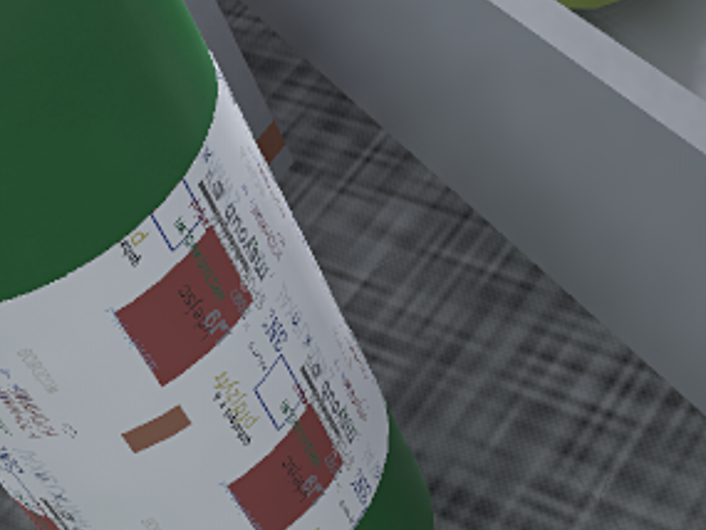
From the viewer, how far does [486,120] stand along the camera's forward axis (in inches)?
16.99

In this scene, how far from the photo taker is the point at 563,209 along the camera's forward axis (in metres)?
0.420

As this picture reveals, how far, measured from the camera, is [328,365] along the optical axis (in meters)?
0.365

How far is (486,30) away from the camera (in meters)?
0.387
